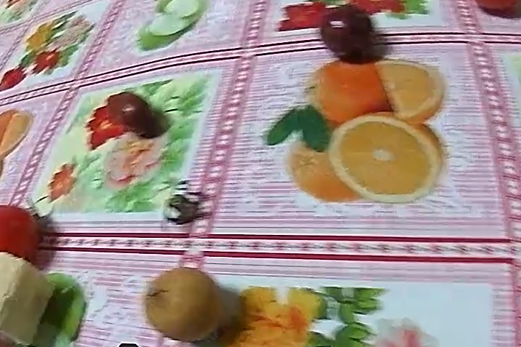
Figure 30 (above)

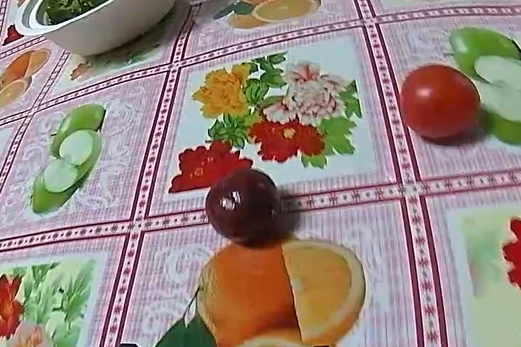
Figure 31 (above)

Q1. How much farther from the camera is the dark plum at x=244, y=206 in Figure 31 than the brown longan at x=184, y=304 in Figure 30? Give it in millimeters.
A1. 28 mm

